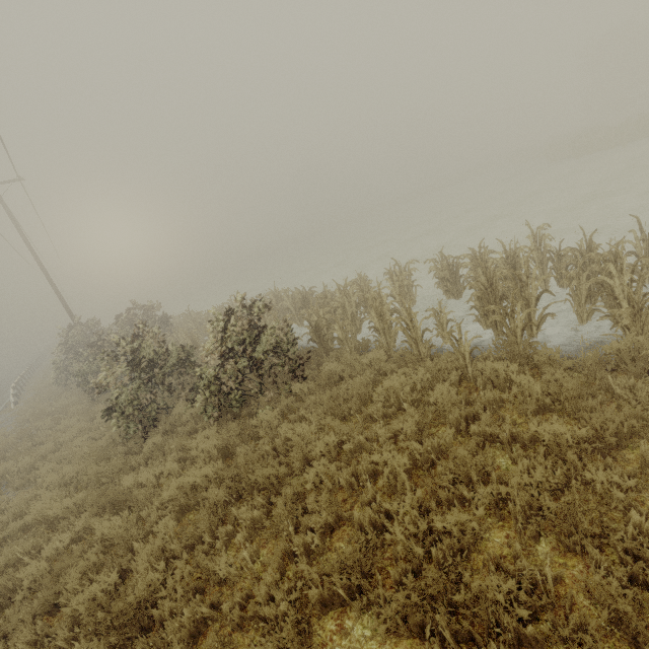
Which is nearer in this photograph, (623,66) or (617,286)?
(617,286)

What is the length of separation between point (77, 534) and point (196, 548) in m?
3.30

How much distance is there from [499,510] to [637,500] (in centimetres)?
137

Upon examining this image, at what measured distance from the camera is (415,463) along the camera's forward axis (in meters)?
4.98

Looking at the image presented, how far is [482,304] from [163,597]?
7.95m

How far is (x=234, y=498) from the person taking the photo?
5.75 metres

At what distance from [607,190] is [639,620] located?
20.9 m

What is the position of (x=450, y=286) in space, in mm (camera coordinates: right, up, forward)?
(4082, 1230, 10492)

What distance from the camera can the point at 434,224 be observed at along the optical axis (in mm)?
27719

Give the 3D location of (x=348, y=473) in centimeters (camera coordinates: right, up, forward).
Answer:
(37, -229, 501)

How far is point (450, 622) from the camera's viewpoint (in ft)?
9.44

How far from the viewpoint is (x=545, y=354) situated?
19.1 ft

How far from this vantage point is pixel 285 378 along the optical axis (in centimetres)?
889

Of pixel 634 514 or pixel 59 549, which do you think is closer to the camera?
pixel 634 514

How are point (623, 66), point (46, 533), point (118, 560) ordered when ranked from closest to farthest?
point (118, 560)
point (46, 533)
point (623, 66)

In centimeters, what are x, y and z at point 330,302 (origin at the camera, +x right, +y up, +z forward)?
(20, 78, 1155)

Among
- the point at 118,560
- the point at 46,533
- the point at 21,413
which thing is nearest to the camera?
the point at 118,560

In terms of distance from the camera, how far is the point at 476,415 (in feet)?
17.4

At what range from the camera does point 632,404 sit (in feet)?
13.7

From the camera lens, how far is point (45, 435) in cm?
1270

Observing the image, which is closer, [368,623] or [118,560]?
[368,623]
